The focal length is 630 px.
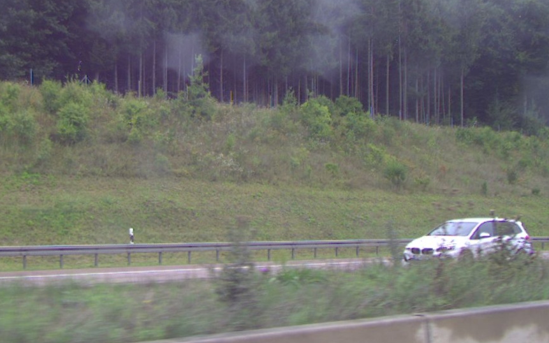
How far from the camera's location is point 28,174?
1208 inches

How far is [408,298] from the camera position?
4539 millimetres

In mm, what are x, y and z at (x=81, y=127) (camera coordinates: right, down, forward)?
(-11963, -2669, 37746)

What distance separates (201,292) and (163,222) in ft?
87.2

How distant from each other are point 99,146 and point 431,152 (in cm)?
3684

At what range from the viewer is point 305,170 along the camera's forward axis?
147 feet

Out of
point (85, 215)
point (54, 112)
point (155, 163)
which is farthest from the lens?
point (54, 112)

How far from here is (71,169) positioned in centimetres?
3315

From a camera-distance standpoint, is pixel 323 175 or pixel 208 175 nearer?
pixel 208 175

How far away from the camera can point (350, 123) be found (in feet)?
196

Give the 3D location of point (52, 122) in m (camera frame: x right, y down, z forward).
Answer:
(-13.93, -3.05, 38.06)

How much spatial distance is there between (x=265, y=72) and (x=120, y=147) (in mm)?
32647

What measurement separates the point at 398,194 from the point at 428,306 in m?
43.5

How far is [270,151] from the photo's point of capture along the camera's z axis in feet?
153

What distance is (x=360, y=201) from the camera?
43.1m

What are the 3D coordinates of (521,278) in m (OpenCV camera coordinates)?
(1.95, 0.84, 5.48)

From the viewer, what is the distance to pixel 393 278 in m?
5.57

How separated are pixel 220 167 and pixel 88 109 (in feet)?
35.2

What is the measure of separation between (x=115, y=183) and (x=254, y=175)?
1112cm

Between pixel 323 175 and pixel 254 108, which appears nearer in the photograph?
pixel 323 175

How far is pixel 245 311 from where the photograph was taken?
12.4ft

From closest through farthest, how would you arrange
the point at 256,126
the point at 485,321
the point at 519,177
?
the point at 485,321, the point at 256,126, the point at 519,177
